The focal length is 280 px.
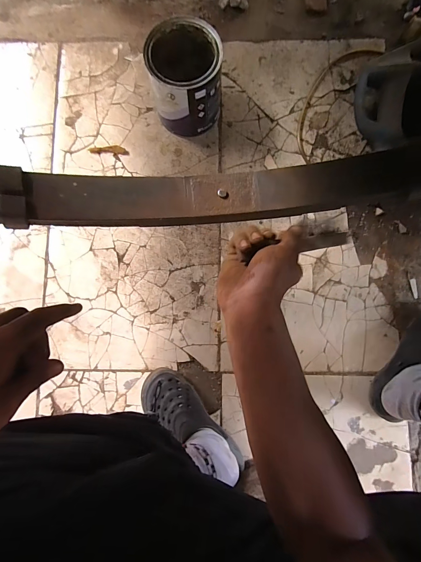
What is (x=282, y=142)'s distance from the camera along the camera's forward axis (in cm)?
65.9

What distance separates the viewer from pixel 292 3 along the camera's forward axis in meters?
0.658

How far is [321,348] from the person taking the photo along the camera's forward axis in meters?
0.619

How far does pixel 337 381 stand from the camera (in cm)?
60.8

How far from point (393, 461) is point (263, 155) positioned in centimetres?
71.7

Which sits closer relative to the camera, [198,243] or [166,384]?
[166,384]

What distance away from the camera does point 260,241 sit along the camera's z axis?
308 mm

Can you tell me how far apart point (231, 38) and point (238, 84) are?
0.117m

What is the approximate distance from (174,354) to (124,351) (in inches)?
4.33

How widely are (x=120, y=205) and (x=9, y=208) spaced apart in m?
0.127

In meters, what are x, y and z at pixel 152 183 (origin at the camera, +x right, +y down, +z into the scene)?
(-0.081, -0.137, 0.396)

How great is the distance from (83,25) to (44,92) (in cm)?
18.3

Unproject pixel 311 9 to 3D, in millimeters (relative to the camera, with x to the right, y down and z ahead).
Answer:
(232, -625, 650)

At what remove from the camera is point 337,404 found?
1.968 feet

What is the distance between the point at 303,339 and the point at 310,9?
29.75 inches

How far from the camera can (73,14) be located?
0.661 m

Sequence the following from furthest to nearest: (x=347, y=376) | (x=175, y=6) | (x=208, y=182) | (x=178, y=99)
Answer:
(x=175, y=6), (x=347, y=376), (x=178, y=99), (x=208, y=182)

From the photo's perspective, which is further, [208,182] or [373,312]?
[373,312]

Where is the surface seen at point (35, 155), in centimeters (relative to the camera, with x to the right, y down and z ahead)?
(-40.3, -29.0, 65.2)

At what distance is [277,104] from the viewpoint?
2.170ft

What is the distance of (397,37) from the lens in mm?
639

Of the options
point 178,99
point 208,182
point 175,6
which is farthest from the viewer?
point 175,6
